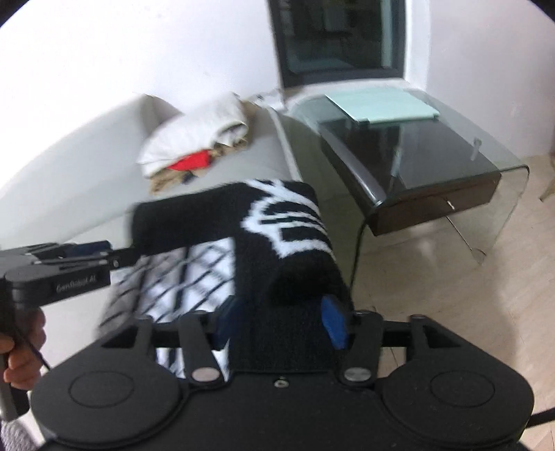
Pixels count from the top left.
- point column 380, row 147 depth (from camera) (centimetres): 47.3
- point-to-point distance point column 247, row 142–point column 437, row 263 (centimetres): 70.8
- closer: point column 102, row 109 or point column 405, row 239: point column 102, row 109
